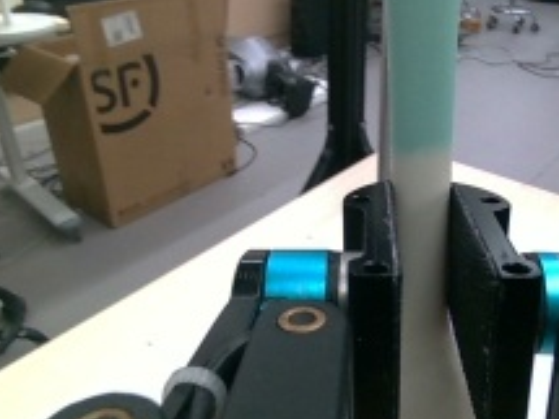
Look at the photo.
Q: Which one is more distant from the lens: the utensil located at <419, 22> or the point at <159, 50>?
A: point at <159, 50>
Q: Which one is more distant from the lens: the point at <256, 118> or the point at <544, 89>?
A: point at <544, 89>
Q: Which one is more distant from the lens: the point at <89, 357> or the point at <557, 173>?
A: point at <557, 173>
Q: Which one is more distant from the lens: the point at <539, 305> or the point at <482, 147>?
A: point at <482, 147>
